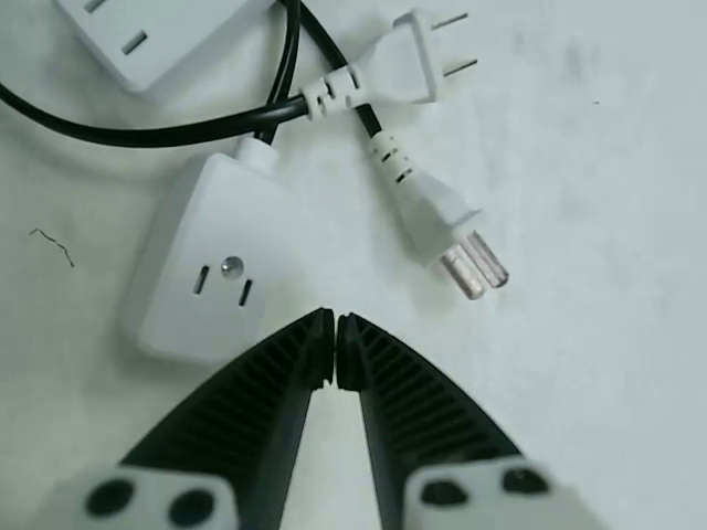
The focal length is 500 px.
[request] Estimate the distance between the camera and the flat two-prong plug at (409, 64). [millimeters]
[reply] ~129 mm
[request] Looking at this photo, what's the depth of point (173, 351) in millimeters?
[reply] ~114 mm
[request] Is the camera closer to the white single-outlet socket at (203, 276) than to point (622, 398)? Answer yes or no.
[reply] Yes
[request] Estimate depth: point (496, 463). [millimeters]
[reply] ~79 mm
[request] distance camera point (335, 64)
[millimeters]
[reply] ~139 mm
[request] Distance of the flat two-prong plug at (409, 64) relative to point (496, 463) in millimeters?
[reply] ~98 mm
